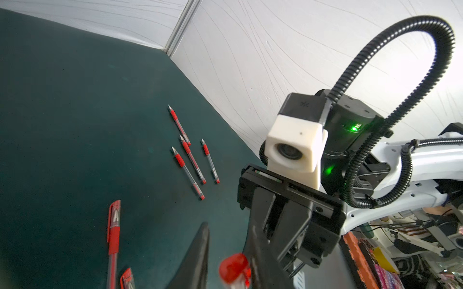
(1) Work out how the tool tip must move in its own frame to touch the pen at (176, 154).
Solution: left: 0.121 metres, down: 0.107 metres, forward: 0.255 metres
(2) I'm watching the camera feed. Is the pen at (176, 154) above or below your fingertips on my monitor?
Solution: above
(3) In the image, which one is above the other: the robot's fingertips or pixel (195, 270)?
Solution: the robot's fingertips
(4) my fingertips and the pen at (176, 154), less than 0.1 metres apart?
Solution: no
